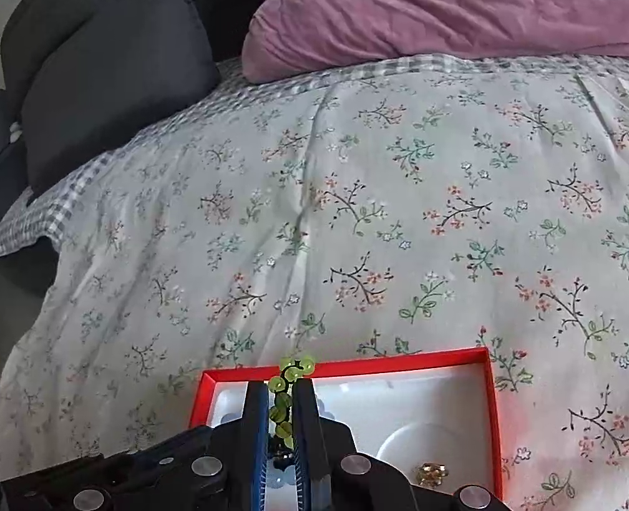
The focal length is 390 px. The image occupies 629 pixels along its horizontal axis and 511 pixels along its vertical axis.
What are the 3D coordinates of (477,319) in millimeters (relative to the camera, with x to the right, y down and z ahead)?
(116, 43, 254)

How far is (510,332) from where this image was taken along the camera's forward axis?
23.7 cm

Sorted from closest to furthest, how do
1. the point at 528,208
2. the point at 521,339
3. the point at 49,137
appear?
the point at 521,339 < the point at 528,208 < the point at 49,137

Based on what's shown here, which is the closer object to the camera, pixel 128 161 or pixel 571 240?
pixel 571 240

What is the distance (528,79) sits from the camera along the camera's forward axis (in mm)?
362

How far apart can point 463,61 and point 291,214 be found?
343 mm

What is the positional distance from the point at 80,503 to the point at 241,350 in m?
0.249

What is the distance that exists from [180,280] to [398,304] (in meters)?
0.225

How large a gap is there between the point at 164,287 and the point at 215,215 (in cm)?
10.5

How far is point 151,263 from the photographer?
1.433ft

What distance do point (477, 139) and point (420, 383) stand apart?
24.5cm

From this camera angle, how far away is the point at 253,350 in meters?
0.299

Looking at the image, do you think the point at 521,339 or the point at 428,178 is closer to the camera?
the point at 521,339

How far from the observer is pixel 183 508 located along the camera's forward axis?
2.29 inches

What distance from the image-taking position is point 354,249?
330 mm

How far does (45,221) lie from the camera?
68.6 cm

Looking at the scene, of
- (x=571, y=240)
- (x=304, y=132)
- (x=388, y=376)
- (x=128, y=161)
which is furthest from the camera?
(x=128, y=161)

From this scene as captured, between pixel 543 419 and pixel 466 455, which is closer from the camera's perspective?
pixel 466 455

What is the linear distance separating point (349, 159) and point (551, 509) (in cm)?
34.1

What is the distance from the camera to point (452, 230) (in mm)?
306

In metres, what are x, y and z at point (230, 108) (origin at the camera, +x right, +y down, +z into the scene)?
(-0.131, -0.241, 0.582)

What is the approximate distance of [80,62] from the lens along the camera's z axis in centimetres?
70.5

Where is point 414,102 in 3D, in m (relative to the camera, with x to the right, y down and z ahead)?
(0.110, -0.168, 0.389)
